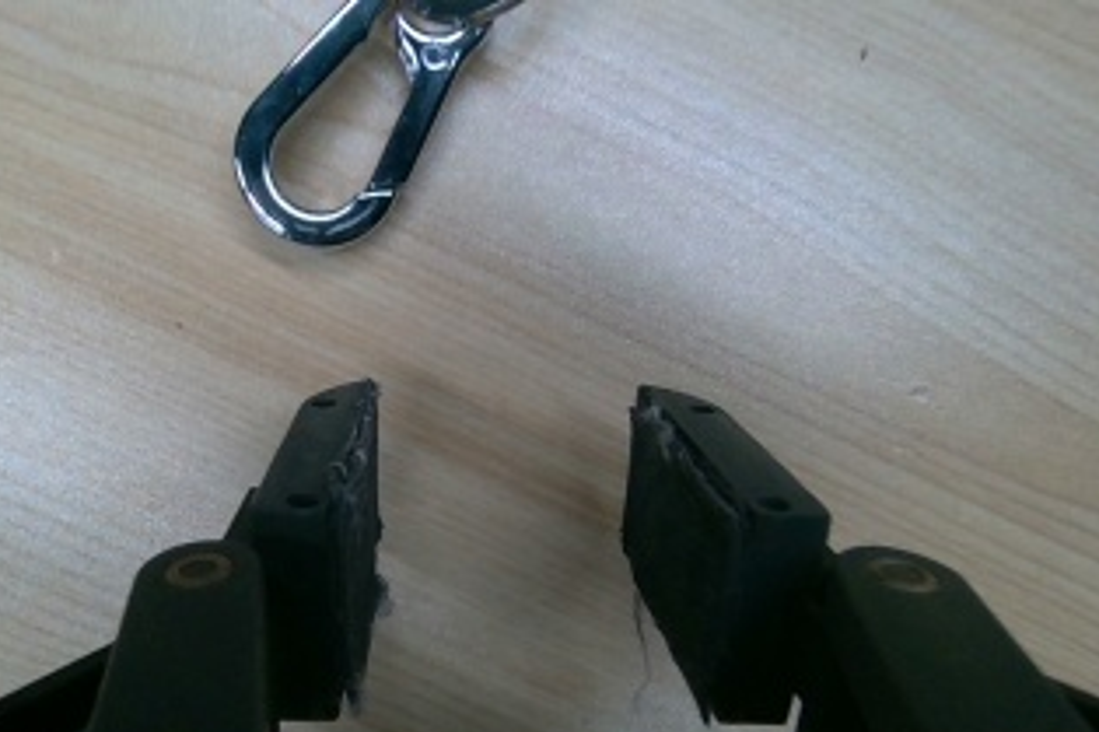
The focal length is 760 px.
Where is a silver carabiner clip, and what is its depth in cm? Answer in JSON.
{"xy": [425, 54], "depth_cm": 10.7}
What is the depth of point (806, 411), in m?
0.116
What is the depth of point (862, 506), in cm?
11.6
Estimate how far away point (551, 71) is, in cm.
11.3
